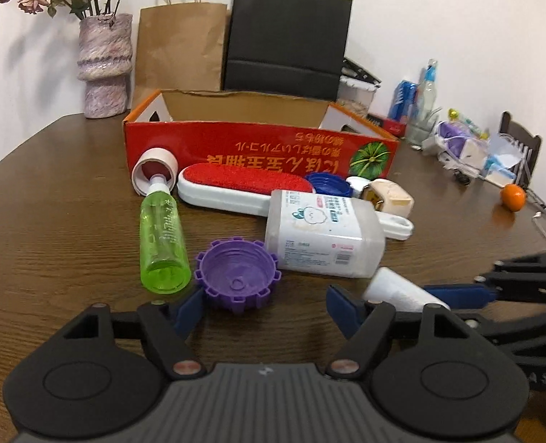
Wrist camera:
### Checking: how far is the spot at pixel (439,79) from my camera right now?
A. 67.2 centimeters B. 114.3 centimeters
A. 67.2 centimeters

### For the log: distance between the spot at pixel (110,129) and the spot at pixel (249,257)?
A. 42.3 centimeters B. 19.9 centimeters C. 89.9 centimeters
A. 42.3 centimeters

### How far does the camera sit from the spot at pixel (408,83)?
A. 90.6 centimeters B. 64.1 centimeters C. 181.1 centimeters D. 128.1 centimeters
B. 64.1 centimeters

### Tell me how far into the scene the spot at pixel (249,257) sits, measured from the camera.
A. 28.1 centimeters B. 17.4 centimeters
B. 17.4 centimeters

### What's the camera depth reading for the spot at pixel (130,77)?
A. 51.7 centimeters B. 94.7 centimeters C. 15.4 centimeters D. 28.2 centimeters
A. 51.7 centimeters

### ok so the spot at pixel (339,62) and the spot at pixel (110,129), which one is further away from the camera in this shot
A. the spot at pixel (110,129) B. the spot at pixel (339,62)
B. the spot at pixel (339,62)

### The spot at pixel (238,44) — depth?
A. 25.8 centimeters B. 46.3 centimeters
B. 46.3 centimeters

